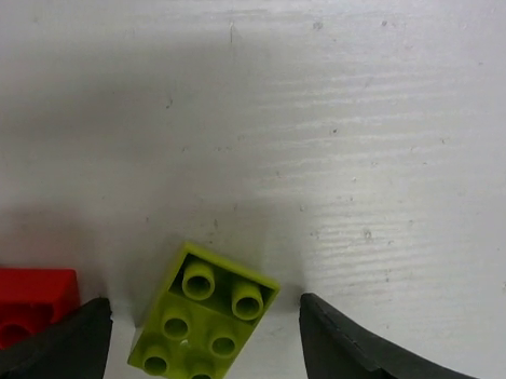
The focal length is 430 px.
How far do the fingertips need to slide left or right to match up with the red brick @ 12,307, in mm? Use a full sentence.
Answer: The off-center distance of the red brick @ 12,307 from the gripper centerline is 59 millimetres left.
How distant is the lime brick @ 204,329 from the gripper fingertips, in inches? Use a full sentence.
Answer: The Euclidean distance from the gripper fingertips to the lime brick @ 204,329 is 0.6 inches.
